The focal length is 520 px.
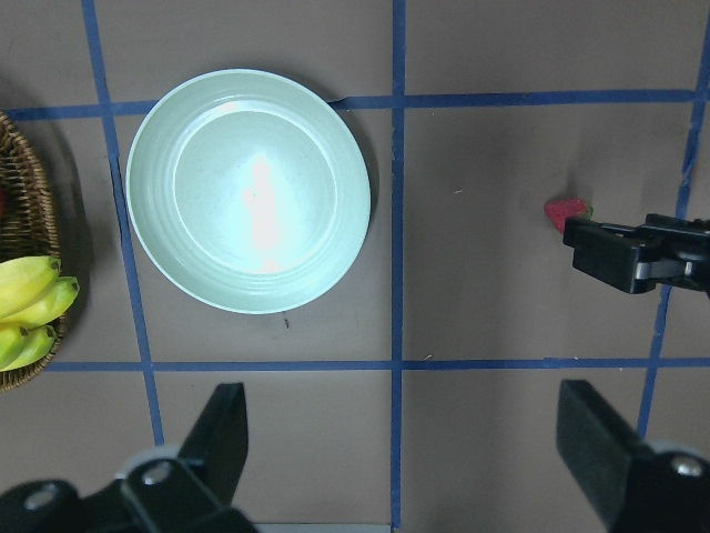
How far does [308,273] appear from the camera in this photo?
44.6 cm

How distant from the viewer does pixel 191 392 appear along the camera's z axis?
1.652ft

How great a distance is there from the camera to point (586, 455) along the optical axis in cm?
12.6

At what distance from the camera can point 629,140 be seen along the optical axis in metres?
0.419

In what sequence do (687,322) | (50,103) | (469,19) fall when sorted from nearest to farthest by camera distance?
(469,19)
(50,103)
(687,322)

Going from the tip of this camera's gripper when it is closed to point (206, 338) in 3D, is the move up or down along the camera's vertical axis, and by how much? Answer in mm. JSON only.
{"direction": "down", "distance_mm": 30}

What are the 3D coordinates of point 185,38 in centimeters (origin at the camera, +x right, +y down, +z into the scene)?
(-13.8, -17.6, 40.2)

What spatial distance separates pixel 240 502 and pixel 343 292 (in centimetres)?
26.4

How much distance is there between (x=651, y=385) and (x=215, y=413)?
0.485 metres

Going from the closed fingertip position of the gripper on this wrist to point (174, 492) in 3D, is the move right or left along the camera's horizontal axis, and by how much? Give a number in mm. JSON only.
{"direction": "left", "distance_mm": 46}

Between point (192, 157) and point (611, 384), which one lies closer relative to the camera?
point (192, 157)

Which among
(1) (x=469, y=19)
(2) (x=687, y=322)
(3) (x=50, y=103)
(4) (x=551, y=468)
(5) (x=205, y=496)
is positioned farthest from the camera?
(4) (x=551, y=468)

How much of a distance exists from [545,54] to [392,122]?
128mm

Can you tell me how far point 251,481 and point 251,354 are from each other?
5.81 inches

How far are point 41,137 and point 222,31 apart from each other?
177 millimetres

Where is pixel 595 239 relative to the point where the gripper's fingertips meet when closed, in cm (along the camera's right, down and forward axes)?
(12.3, -5.4, 14.2)

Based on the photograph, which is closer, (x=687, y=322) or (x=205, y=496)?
(x=205, y=496)

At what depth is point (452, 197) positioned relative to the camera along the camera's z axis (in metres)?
0.437

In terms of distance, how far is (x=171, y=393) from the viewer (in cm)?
50.5

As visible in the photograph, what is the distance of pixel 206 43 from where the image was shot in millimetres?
403

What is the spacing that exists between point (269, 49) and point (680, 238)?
0.314m

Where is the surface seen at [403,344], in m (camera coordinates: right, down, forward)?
(0.037, 0.074, 0.483)

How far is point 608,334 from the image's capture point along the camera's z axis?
1.558 ft

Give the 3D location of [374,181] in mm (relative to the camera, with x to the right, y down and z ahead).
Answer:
(9, -70, 434)

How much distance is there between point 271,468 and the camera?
531 millimetres

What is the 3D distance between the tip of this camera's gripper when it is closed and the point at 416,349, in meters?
0.329

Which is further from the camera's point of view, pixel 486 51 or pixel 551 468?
pixel 551 468
